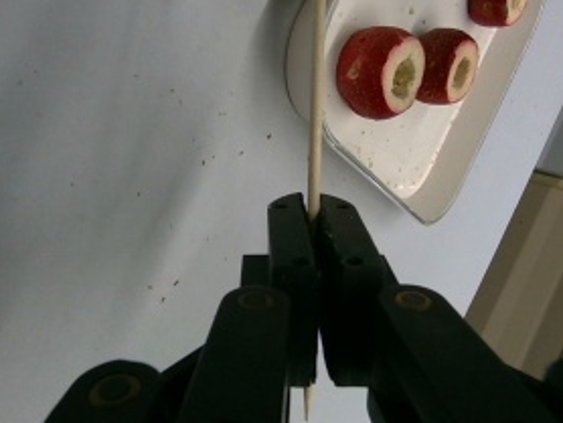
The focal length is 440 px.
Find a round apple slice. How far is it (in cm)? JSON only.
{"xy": [379, 61], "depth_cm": 13.9}
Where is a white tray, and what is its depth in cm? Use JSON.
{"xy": [412, 150], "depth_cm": 21.3}
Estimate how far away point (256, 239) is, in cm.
15.6
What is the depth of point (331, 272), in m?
0.083
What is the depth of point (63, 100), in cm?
9.5
